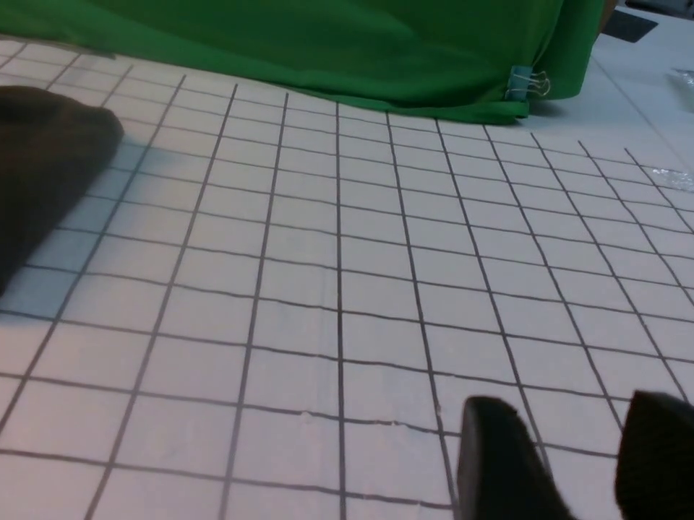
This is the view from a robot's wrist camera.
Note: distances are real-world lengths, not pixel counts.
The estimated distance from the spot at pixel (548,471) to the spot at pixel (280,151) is 0.331 m.
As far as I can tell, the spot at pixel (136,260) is 0.392 m from the camera.
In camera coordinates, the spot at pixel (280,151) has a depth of 0.534 m.
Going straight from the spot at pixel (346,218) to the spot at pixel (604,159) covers 0.277 m.
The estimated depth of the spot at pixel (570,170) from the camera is 0.572 m.
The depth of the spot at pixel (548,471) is 0.299 m.
